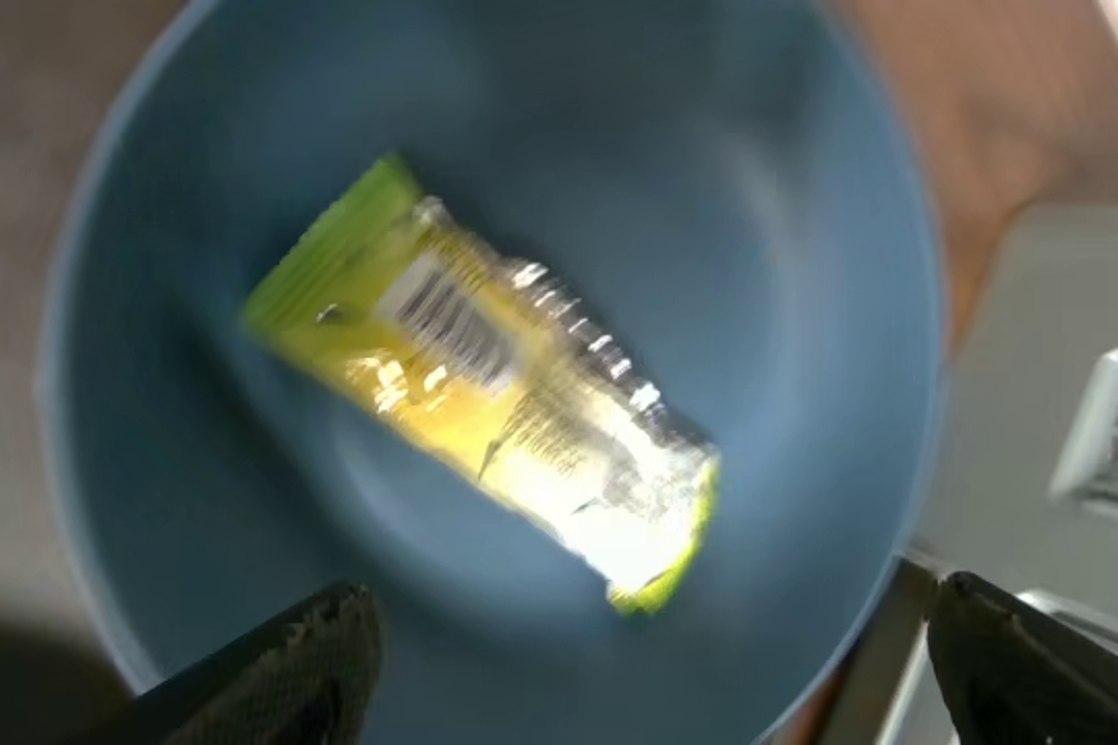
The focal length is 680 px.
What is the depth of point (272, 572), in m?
0.13
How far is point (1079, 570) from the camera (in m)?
0.22
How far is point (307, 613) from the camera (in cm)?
7.9
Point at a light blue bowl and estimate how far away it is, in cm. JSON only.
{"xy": [659, 141], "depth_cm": 18.6}
